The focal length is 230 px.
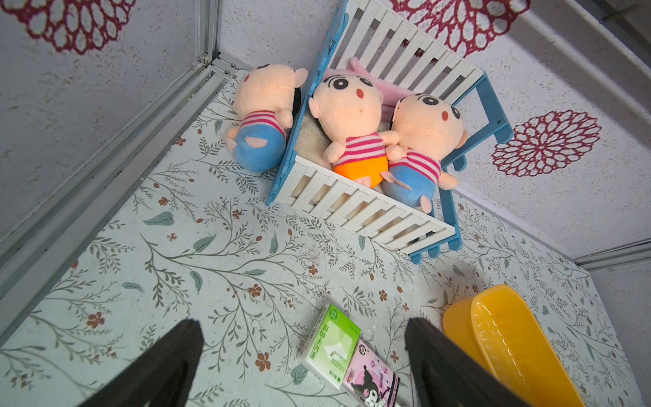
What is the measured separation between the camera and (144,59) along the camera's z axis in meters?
0.353

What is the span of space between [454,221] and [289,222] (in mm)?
260

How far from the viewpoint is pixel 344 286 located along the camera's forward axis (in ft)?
1.136

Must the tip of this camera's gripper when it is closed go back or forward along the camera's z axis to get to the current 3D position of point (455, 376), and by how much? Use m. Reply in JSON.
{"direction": "back", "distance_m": 0.029}

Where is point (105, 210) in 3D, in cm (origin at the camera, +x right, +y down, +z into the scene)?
(-25.0, 1.0, 28.0)

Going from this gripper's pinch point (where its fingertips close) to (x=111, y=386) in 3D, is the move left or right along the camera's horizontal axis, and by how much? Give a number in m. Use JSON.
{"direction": "left", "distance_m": 0.053}

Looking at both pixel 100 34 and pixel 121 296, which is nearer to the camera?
pixel 121 296

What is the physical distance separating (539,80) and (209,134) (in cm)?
59.5

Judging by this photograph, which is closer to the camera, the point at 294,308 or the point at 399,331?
the point at 294,308

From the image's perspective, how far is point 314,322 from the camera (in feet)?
1.014

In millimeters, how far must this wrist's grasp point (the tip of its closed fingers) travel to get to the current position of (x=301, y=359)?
220

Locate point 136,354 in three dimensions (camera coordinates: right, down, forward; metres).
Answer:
(-0.173, 0.144, 0.229)

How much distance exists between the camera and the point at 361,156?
1.110 ft

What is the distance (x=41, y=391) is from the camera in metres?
0.197

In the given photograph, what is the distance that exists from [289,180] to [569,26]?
49.5 cm

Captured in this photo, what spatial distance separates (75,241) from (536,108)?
767 mm

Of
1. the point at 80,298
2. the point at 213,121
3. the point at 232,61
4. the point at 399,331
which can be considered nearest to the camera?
the point at 80,298

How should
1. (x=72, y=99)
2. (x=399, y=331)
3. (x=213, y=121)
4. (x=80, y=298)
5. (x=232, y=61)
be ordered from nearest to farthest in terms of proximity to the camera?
(x=80, y=298) → (x=72, y=99) → (x=399, y=331) → (x=213, y=121) → (x=232, y=61)

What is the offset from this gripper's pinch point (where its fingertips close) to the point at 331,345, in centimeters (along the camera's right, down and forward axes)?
(2.6, 11.3, 18.3)

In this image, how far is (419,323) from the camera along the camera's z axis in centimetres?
8.8

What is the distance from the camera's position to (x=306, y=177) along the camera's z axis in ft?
1.045

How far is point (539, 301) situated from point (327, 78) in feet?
2.094

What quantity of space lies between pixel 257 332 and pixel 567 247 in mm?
894

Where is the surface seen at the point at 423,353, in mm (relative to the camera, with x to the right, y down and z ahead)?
(42, 52, 84)

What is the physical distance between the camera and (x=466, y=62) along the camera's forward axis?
0.406 meters

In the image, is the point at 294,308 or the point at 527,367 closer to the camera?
the point at 294,308

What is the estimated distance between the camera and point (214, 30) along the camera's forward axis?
459 mm
